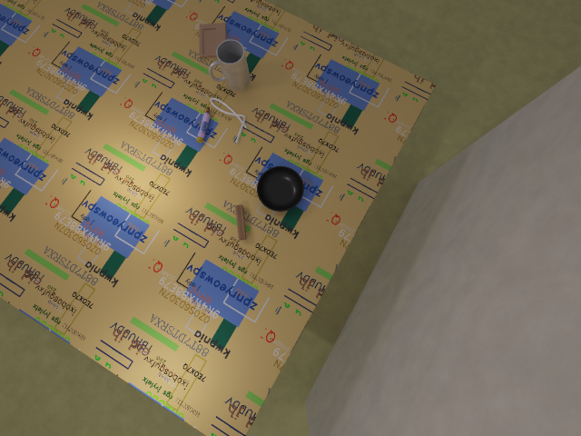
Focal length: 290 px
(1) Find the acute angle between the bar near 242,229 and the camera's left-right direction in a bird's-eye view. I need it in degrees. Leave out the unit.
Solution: 83
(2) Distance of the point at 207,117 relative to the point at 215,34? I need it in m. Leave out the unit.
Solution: 0.282
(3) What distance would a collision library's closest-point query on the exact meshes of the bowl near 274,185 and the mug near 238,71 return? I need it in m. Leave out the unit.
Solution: 0.272
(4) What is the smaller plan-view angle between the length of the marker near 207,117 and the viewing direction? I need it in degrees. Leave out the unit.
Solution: 13
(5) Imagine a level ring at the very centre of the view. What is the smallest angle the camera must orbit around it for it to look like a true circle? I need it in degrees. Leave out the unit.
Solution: 11
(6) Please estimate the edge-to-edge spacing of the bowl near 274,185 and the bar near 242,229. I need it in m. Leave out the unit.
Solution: 0.050
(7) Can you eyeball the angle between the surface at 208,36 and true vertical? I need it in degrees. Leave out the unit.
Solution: 90
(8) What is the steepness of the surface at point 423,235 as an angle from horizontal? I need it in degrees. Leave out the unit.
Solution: 90
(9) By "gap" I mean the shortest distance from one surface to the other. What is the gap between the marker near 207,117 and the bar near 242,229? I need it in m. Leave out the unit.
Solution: 0.214
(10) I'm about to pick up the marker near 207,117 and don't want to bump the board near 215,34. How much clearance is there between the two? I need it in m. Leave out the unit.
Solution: 0.170
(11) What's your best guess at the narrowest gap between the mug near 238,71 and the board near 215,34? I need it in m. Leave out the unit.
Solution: 0.049
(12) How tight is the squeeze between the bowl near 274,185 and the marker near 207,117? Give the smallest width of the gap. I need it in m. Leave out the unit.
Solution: 0.205
